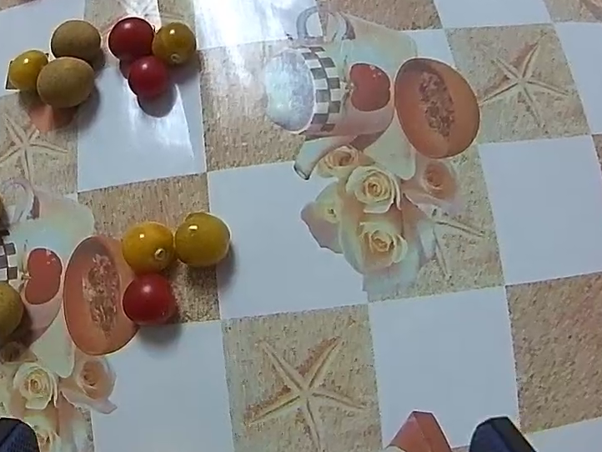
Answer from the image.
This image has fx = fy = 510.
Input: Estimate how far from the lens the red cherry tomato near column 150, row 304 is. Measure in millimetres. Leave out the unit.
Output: 202
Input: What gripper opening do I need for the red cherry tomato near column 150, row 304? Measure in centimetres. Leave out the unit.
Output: 2.1
